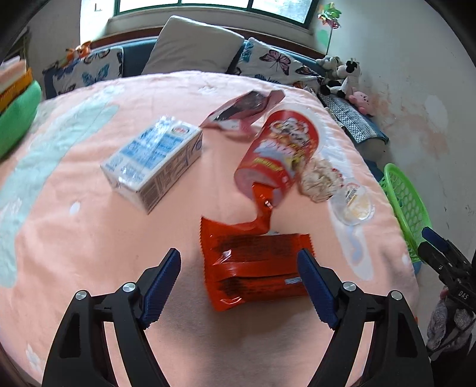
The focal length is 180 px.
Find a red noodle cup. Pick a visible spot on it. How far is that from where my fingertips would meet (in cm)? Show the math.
Where the fingertips would meet: pixel (236, 250), depth ~ 13.1 cm
Red noodle cup: pixel (280, 155), depth ~ 16.7 cm
Forward = object depth - fingertip depth = 16.7 - 13.1 = 3.6 cm
Right of the fingertips ~ 4.1 cm
Down from the fingertips ~ -8.0 cm
Straight-line distance = sqrt(forward**2 + right**2 + down**2) = sqrt(3.6**2 + 4.1**2 + (-8.0)**2) = 9.7 cm
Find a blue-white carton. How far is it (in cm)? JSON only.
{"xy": [155, 164], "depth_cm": 15.7}
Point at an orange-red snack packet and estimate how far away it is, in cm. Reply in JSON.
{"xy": [256, 265], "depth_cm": 14.8}
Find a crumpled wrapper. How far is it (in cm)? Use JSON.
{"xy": [320, 179], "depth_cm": 18.9}
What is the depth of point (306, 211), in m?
0.215
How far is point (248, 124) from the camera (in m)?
0.237
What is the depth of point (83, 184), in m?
0.176
